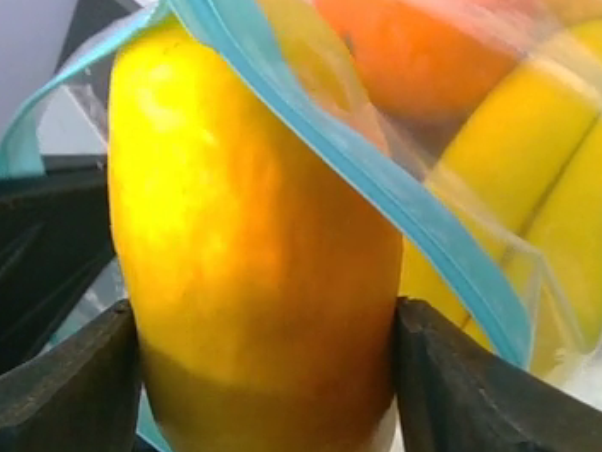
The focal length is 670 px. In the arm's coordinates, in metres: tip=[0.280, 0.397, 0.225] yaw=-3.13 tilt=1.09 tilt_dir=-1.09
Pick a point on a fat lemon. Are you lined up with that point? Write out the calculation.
Fat lemon: at (246, 227)
Spot straight below the gripper: (586, 281)
Error right in the picture ≈ 0.027 m (measured parallel to the ground, though from here the point appears left of the landing spot)
Error up in the picture ≈ 0.018 m
Picture right, in the arm's axes = (cos(yaw), sin(yaw)) = (cos(-3.13), sin(-3.13)) = (-1.000, -0.012)
Picture up, in the arm's axes = (-sin(yaw), cos(yaw)) = (0.012, -1.000)
Move = error right × picture right + error up × picture up = 0.027 × (-1.000, -0.012) + 0.018 × (0.012, -1.000) = (-0.027, -0.018) m
Target = tip + move = (0.280, 0.397) + (-0.027, -0.018) = (0.253, 0.379) m
Distance to move = √((-0.027)² + (-0.018)²) = 0.032 m
Lined up (within 0.02 m)? 0.032 ≥ 0.02, so no
